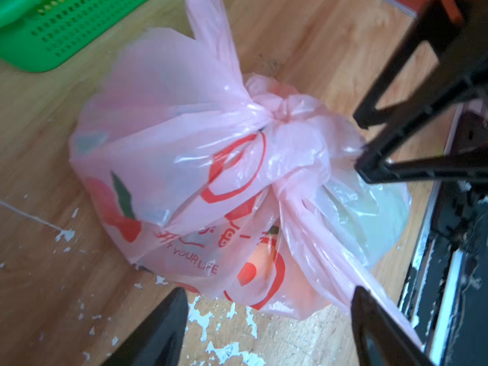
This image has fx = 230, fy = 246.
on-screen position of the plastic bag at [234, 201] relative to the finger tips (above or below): above
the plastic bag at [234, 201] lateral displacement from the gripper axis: 0.8 in left
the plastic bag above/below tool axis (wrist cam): 0.3 in up
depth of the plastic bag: 5.7 in
